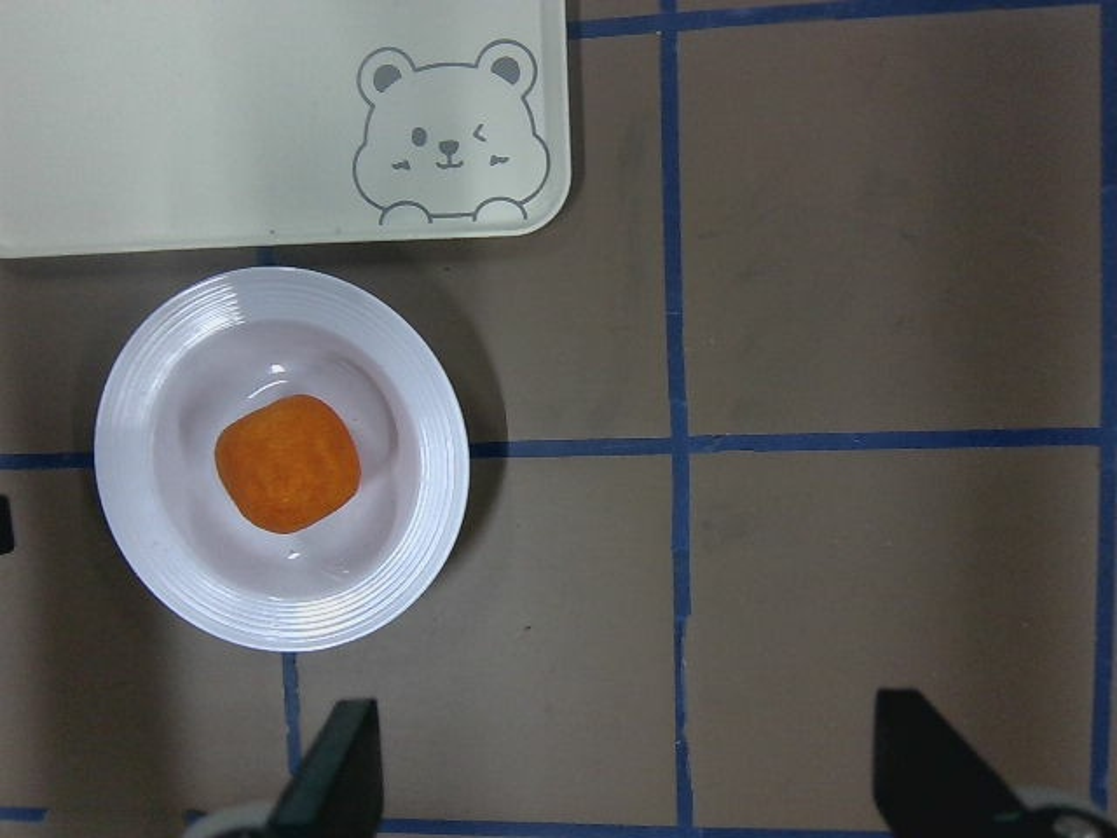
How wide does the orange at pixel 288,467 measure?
About 69 millimetres, judging by the image.

